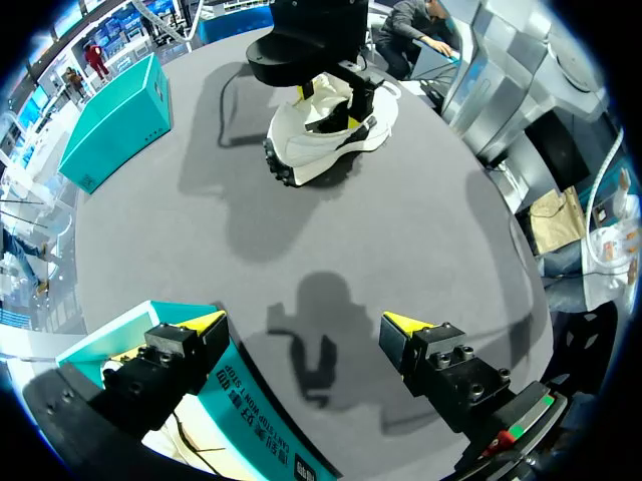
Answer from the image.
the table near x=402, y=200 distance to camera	32.6 centimetres
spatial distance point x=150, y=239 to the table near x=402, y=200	43.3 centimetres
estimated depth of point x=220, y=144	34.6 centimetres
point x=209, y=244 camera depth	29.0 centimetres
